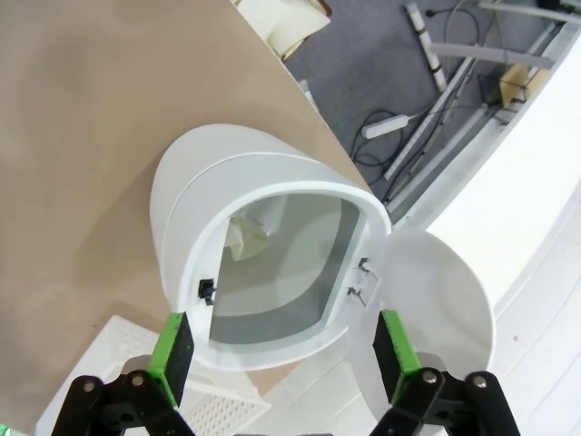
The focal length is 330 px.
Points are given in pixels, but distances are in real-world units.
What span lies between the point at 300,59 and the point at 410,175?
914 mm

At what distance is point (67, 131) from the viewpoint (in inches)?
7.79

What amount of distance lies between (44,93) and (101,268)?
159 millimetres

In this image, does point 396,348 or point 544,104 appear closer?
point 396,348

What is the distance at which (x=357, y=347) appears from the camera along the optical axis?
7.97 inches

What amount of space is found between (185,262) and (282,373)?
382 mm

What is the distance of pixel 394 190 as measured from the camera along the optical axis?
5.603 feet

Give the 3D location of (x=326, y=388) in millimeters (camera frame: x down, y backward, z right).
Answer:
(721, -1342, 160)

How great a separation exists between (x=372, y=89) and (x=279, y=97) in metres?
1.26

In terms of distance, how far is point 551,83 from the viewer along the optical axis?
46.9 cm

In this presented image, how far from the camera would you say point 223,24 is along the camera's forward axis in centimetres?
21.3

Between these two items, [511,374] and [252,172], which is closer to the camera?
[252,172]

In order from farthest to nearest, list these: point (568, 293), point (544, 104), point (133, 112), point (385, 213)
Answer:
1. point (568, 293)
2. point (544, 104)
3. point (133, 112)
4. point (385, 213)

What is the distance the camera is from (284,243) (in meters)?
0.29

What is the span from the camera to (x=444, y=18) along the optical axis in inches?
52.76

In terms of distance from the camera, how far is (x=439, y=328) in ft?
0.47

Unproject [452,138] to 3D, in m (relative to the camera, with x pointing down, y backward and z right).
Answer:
(-0.520, -1.742, 0.959)
